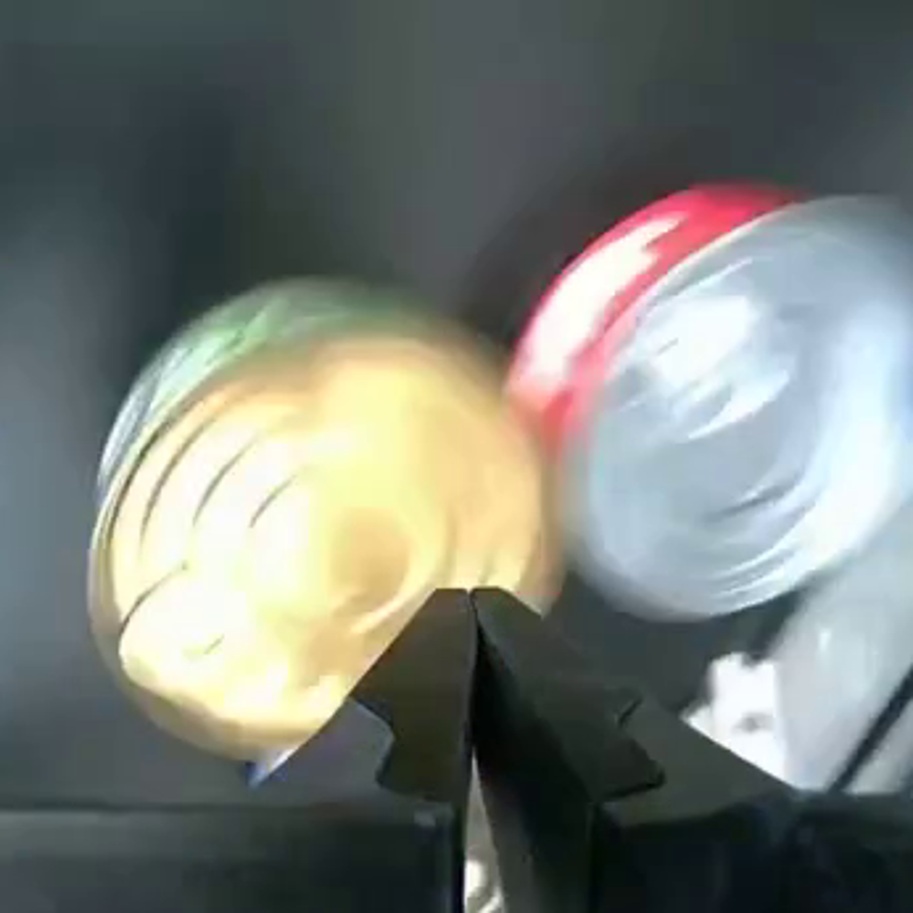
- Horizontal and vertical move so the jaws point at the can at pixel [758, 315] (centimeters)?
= 6 to the right; 3 up
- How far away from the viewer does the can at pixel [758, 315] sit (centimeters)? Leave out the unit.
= 17
